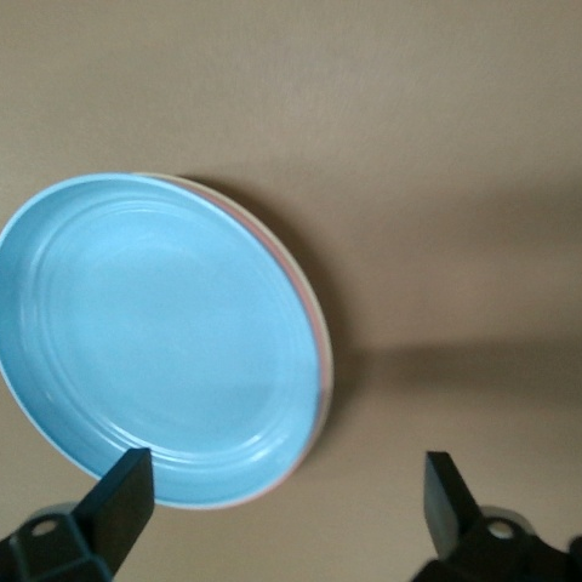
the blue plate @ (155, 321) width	8.1in.
